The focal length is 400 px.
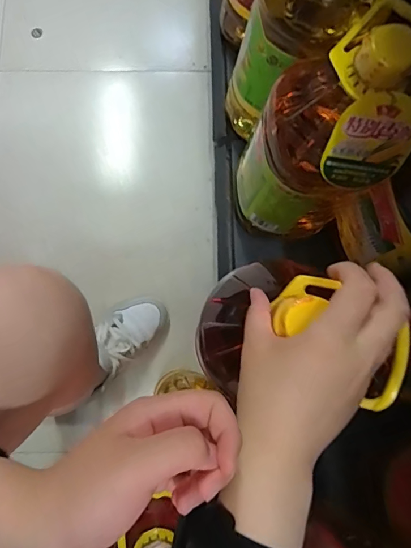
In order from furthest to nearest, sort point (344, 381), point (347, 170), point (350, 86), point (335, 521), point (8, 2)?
point (8, 2) > point (335, 521) > point (347, 170) > point (350, 86) > point (344, 381)

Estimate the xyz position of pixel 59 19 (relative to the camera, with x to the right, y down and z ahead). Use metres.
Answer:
(-0.426, -0.732, 1.094)

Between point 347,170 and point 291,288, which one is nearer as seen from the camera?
point 291,288

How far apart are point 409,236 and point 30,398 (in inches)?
18.27

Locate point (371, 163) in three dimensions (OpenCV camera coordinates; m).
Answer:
(0.165, -0.114, 0.441)

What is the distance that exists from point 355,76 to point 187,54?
35.51 inches

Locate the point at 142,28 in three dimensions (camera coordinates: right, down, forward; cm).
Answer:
(-19.1, -71.7, 114.5)

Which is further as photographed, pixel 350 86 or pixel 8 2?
pixel 8 2

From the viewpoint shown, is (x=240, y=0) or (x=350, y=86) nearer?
(x=350, y=86)

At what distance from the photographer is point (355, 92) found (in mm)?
401

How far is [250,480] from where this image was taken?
25.7 cm

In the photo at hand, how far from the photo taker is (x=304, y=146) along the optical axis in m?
0.458

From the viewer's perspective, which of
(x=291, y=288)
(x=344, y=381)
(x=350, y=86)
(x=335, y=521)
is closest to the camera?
(x=344, y=381)

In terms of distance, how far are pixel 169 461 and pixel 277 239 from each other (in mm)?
514

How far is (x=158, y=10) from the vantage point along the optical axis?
1.129 m

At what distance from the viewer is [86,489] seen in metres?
0.197

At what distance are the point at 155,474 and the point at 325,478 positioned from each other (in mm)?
495

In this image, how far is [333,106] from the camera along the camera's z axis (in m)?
0.431

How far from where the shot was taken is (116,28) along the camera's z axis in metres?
1.143

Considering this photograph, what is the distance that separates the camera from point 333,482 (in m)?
0.599

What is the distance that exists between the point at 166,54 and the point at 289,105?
856mm

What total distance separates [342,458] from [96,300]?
511 millimetres

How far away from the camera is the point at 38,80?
32.94 inches
